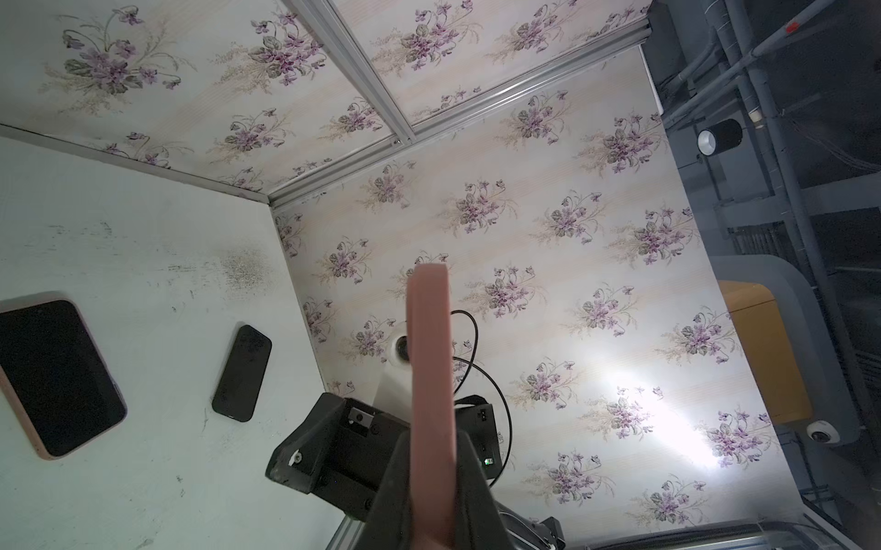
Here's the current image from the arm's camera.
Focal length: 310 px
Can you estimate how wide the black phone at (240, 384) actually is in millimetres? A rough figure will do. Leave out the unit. 67
